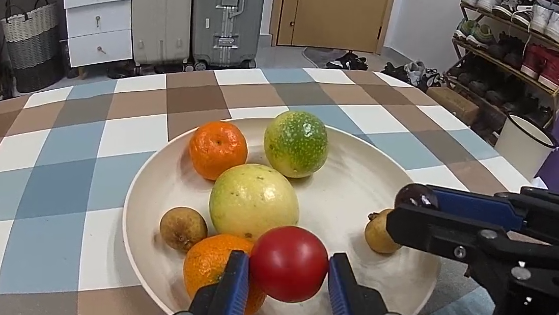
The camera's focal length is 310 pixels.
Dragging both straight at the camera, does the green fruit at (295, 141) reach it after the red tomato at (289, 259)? Yes
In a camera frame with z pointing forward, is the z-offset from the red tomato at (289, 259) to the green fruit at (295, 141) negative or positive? Positive
